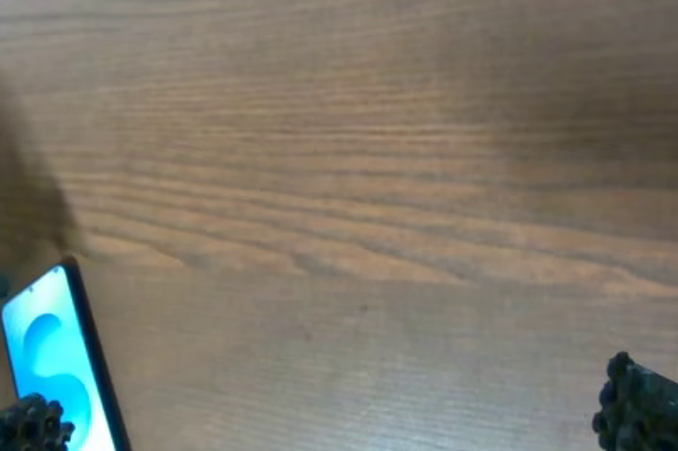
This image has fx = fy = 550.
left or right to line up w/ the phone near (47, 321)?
left

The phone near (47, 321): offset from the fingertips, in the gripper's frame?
left: 18.9 cm, down: 15.2 cm and forward: 25.4 cm

